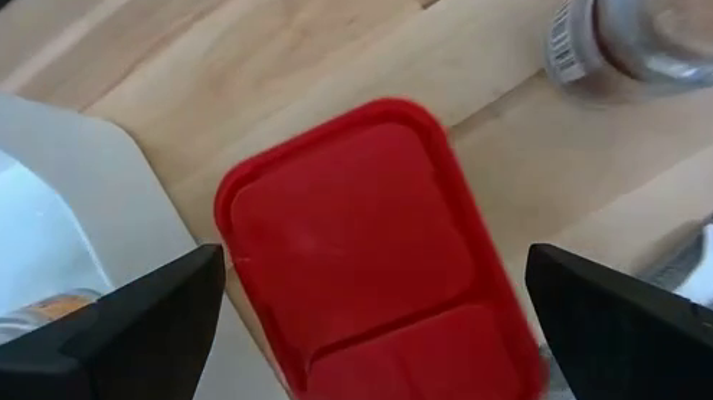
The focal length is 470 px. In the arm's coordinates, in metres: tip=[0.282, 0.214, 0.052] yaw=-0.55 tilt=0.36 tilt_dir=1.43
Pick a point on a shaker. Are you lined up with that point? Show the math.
Shaker: at (670, 5)
Going straight down, the gripper lands at: (378, 262)
Offset right in the image ≈ 0.061 m
Offset up in the image ≈ 0.056 m
Image right, in the arm's axes = (cos(yaw), sin(yaw)) = (cos(-0.55), sin(-0.55)) = (0.853, -0.523)
Image up, in the arm's axes = (-sin(yaw), cos(yaw)) = (0.523, 0.853)
Move = offset right × image right + offset up × image up = 0.061 × (0.853, -0.523) + 0.056 × (0.523, 0.853) = (0.081, 0.016) m
Goal = tip + move = (0.282, 0.214) + (0.081, 0.016) = (0.363, 0.230) m
Length of the move = √(0.081² + 0.016²) = 0.083 m
Lined up (within 0.02 m)? 0.083 ≥ 0.02, so no
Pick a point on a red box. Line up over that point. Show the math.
Red box: at (373, 256)
Going straight down, the gripper lands at: (378, 262)
Offset right in the image ≈ 0.001 m
Offset up in the image ≈ 0.006 m
Image right, in the arm's axes = (cos(yaw), sin(yaw)) = (cos(-0.55), sin(-0.55)) = (0.853, -0.523)
Image up, in the arm's axes = (-sin(yaw), cos(yaw)) = (0.523, 0.853)
Move = offset right × image right + offset up × image up = 0.001 × (0.853, -0.523) + 0.006 × (0.523, 0.853) = (0.004, 0.005) m
Goal = tip + move = (0.282, 0.214) + (0.004, 0.005) = (0.286, 0.219) m
Length of the move = √(0.004² + 0.005²) = 0.006 m
Lined up before moving (within 0.02 m)? 0.006 < 0.02, so yes
